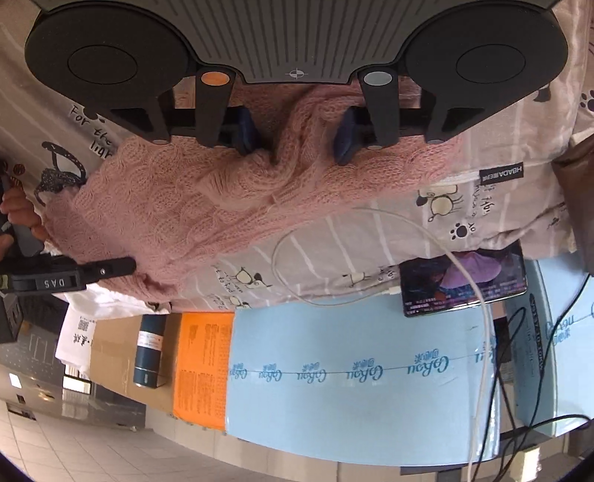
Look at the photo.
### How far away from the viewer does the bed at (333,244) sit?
Roughly 29.1 cm from the viewpoint.

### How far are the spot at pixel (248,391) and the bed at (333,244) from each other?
Just about 33.5 cm.

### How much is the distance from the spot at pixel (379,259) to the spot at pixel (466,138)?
~17.9 cm

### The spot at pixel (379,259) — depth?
Roughly 30.6 cm from the viewpoint.

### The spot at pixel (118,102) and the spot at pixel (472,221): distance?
It's about 29.1 cm.

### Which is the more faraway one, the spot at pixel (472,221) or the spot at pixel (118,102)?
The farther one is the spot at pixel (472,221).

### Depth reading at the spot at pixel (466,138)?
Roughly 15.9 cm.

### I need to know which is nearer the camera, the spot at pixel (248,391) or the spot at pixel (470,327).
The nearer one is the spot at pixel (470,327).

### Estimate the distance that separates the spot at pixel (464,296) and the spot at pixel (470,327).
Best guess: 3.9 cm.

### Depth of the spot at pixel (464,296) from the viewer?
The spot at pixel (464,296) sits about 27.2 cm away.

